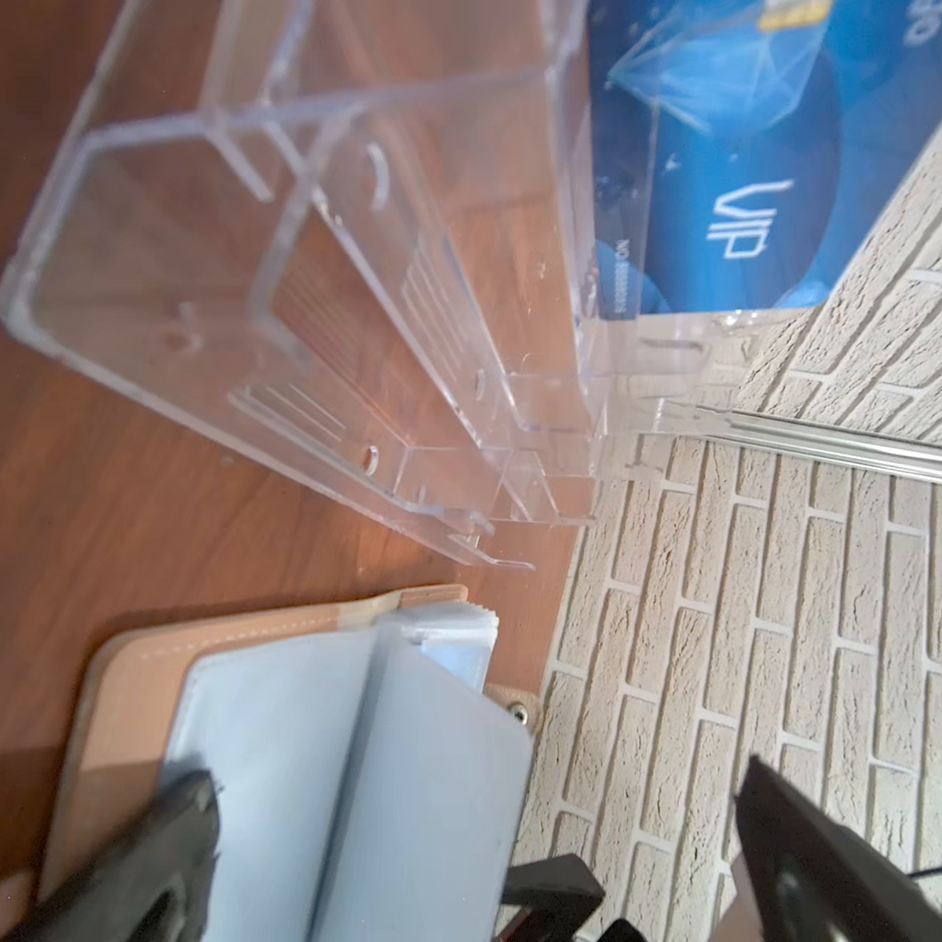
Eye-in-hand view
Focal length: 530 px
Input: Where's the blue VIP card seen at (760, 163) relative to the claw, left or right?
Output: right
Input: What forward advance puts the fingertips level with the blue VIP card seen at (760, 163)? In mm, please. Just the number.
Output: 44
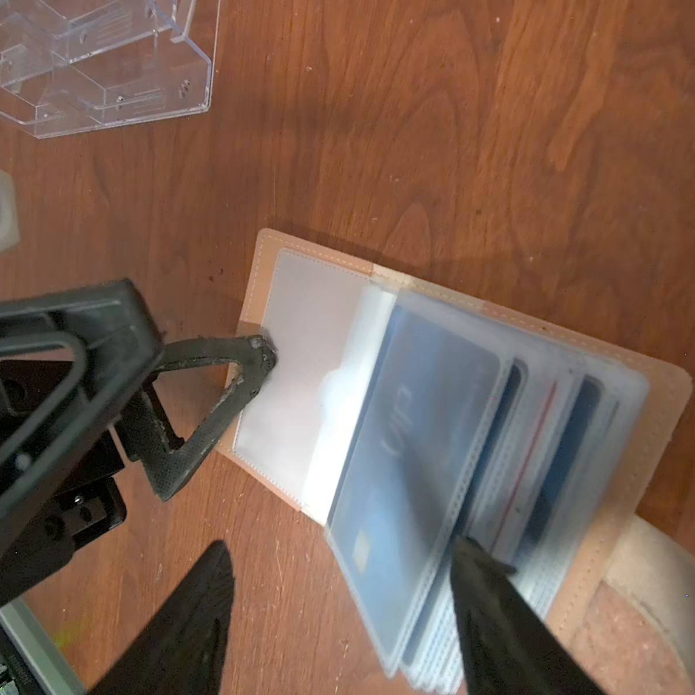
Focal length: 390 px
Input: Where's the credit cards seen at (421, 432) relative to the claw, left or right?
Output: right
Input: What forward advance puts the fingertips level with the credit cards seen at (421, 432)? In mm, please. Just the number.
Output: 32
